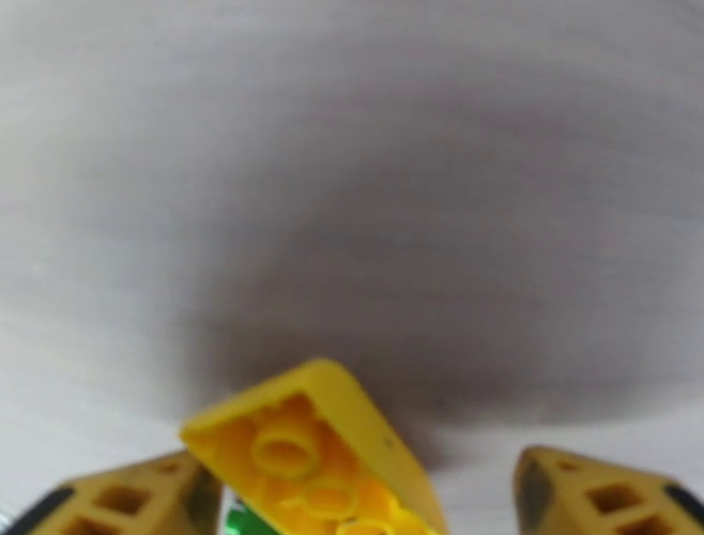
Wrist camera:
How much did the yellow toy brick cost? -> The photo doesn't show what the yellow brick cost, so I can't tell.
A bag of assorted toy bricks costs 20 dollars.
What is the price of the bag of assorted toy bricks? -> 20 dollars
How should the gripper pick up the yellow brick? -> Line the fingers up with two opposite outer walls of the brick and squeeze gently before lifting.
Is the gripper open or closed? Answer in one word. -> Open
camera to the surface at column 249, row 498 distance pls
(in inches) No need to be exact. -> 3 inches
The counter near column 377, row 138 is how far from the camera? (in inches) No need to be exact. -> 3 inches
